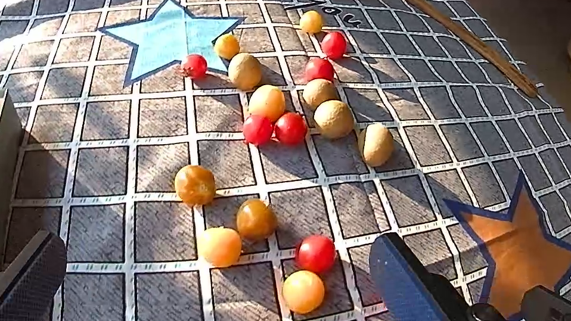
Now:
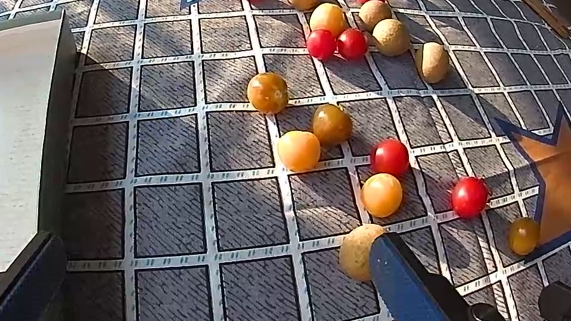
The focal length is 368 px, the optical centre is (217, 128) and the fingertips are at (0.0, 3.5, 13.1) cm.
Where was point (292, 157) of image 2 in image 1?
[213, 253]
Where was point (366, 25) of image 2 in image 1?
[309, 106]
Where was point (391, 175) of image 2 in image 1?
[313, 273]
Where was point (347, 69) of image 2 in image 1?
[283, 155]
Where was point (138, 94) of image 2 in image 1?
[73, 179]
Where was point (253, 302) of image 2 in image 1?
out of view
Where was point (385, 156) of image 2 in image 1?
[310, 252]
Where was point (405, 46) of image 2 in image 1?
[347, 129]
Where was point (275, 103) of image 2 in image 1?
[200, 196]
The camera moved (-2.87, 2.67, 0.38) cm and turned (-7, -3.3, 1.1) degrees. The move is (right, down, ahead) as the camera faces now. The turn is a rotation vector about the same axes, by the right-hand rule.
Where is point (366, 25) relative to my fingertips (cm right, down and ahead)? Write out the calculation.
Same point in image 1: (309, 106)
Lens distortion: too large to triangulate
Depth ≈ 24.5 cm
Right of the camera ≈ 10.9 cm
Down from the camera ≈ -7.5 cm
From the fingertips = (right, down, depth) - fingertips = (10.9, -7.5, 24.5) - (0.0, 3.5, 13.1) = (10.9, -11.0, 11.4) cm
Between the fingers? no
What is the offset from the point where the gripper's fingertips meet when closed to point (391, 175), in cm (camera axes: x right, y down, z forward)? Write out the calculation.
Same point in image 1: (313, 273)
Lens distortion: too large to triangulate
Depth ≈ 16.9 cm
Right of the camera ≈ 8.8 cm
Down from the camera ≈ 2.4 cm
From the fingertips = (right, down, depth) - fingertips = (8.8, 2.4, 16.9) - (0.0, 3.5, 13.1) = (8.8, -1.1, 3.8) cm
Between the fingers? no
